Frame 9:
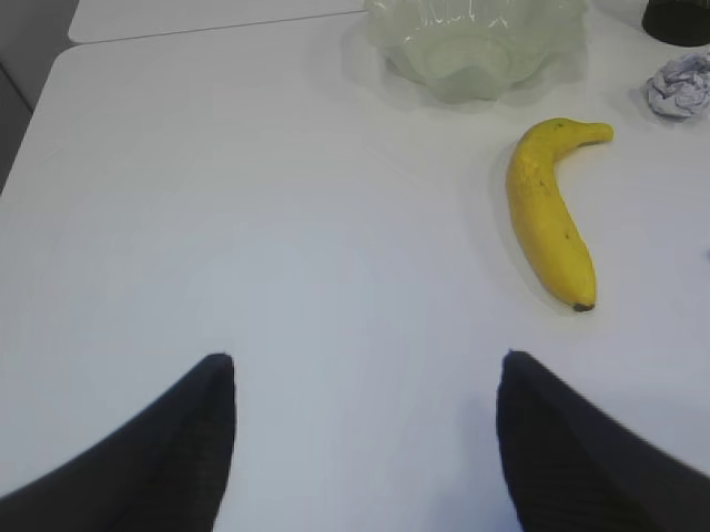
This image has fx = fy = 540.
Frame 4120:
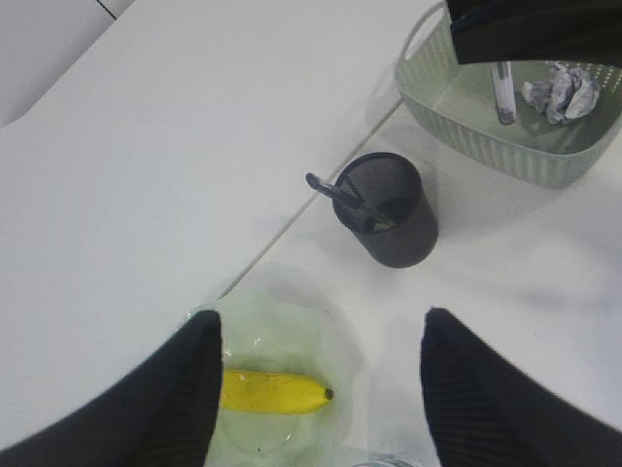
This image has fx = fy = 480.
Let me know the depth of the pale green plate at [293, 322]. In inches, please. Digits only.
19.1
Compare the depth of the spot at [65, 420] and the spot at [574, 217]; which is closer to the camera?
spot at [65, 420]
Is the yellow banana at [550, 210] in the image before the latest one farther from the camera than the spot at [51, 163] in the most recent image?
no
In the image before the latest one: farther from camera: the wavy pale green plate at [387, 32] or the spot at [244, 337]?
wavy pale green plate at [387, 32]
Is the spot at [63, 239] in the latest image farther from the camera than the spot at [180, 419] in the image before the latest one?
yes
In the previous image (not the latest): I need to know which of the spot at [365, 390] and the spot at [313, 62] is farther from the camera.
spot at [313, 62]
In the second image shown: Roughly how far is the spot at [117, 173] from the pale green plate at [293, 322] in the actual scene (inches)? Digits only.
15.9
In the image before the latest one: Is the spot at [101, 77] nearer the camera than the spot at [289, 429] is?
no
